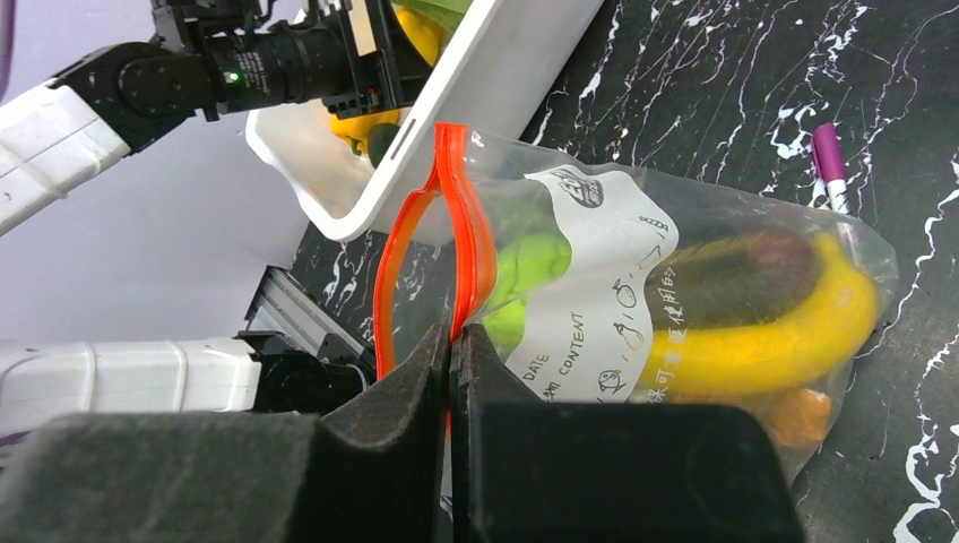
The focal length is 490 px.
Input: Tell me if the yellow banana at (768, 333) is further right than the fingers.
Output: Yes
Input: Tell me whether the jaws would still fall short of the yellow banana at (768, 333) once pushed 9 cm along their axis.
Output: No
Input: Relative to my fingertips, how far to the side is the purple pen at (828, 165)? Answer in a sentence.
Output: The left/right gap between the gripper fingers and the purple pen at (828, 165) measures 24.3 cm to the right.
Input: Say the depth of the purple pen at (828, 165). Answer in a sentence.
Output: By my estimate, the purple pen at (828, 165) is 32.2 cm from the camera.
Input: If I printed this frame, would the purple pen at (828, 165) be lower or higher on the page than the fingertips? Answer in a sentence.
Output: In the frame, the purple pen at (828, 165) appears higher than the fingertips.
